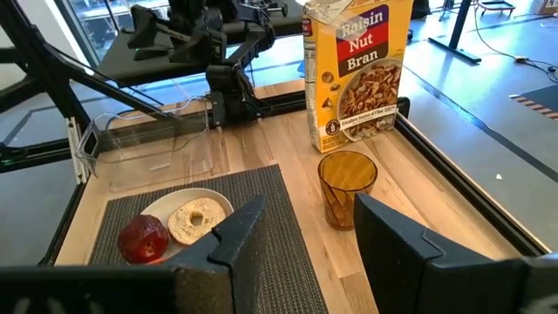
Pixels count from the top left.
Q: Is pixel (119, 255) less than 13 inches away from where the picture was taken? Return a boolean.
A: False
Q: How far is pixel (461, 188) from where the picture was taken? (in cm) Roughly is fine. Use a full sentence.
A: Along the camera's viewing axis, pixel (461, 188) is 52 centimeters out.
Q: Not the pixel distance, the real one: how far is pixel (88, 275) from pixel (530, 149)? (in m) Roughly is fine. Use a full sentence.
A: The straight-line distance between pixel (88, 275) and pixel (530, 149) is 2.55 meters.
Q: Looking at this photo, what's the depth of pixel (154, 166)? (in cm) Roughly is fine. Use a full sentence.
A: Relative to the camera, pixel (154, 166) sits at a depth of 65 centimeters.
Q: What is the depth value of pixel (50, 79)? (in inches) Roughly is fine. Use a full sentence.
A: The distance from the camera to pixel (50, 79) is 23 inches.
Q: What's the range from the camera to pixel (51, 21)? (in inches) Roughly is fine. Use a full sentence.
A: Pixel (51, 21) lies at roughly 118 inches from the camera.
